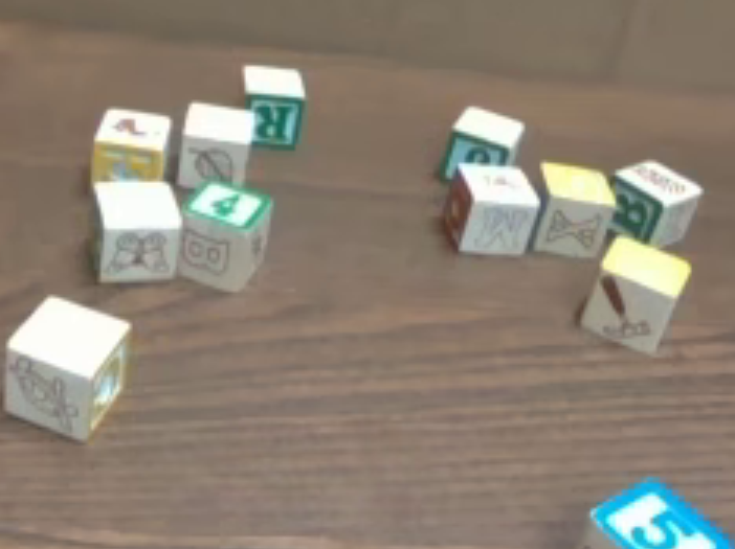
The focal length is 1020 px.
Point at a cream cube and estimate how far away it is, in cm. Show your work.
Position in the image: (642, 280)
Edges: (617, 339), (654, 249)
Size in pixels = sqrt((654 - 617)**2 + (339 - 249)**2) = 97 px
Physical size ~ 3.9 cm
Depth = focal length * physical size / size in pixels = 1020 * 3.9 / 97 = 41.0 cm
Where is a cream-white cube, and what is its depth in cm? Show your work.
Position in the image: (70, 343)
Edges: (7, 345), (122, 389)
Size in pixels = sqrt((122 - 7)**2 + (389 - 345)**2) = 123 px
Physical size ~ 4.0 cm
Depth = focal length * physical size / size in pixels = 1020 * 4.0 / 123 = 33.2 cm
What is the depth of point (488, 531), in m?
0.318
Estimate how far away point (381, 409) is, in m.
0.360
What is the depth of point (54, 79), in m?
0.553
